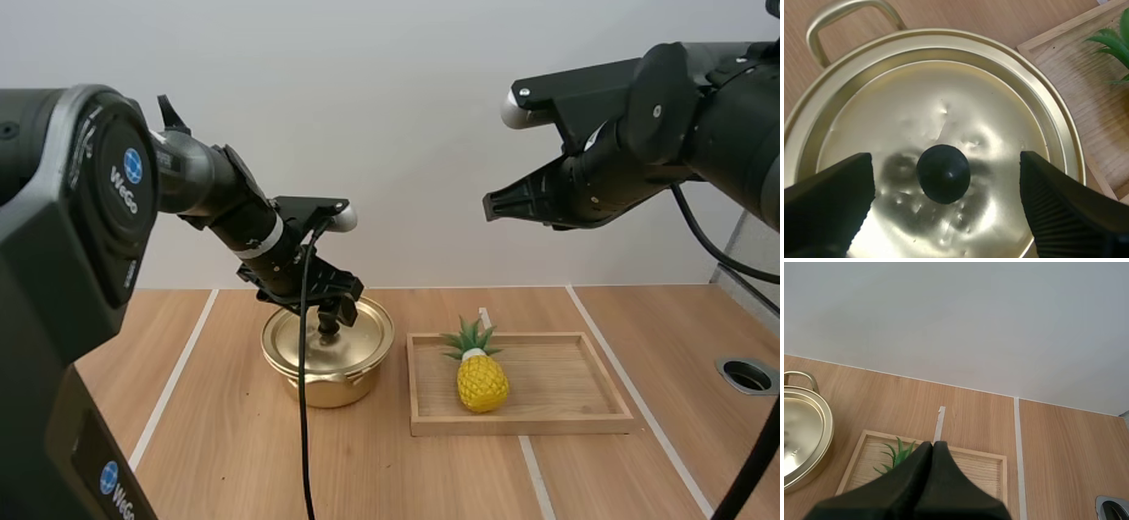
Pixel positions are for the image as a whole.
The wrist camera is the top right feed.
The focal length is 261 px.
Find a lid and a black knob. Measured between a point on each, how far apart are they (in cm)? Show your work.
Lid: pixel (956, 99), depth: about 15.6 cm
Black knob: pixel (943, 172), depth: about 11.8 cm
Difference across the image: about 3.3 cm
Depth difference = 15.6 - 11.8 = 3.8 cm
Distance = sqrt(difference across the image^2 + depth difference^2) = sqrt(3.3^2 + 3.8^2) = 5.0 cm
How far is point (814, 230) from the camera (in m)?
0.076
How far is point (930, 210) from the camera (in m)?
0.137
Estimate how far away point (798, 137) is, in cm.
13.6
